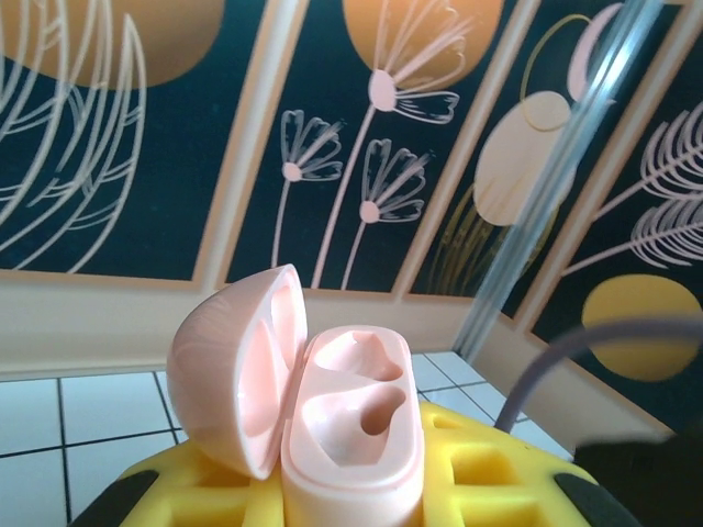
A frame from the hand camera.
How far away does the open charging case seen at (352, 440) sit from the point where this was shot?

2.7 inches

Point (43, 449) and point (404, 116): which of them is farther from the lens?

point (404, 116)

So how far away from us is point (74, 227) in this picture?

17.6 inches

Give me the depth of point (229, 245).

21.7 inches

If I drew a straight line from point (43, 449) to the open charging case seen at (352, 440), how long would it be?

18.0 inches

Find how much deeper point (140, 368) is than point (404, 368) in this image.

18.1 inches

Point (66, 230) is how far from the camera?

17.5 inches

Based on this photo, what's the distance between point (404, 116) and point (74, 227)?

16.9 inches

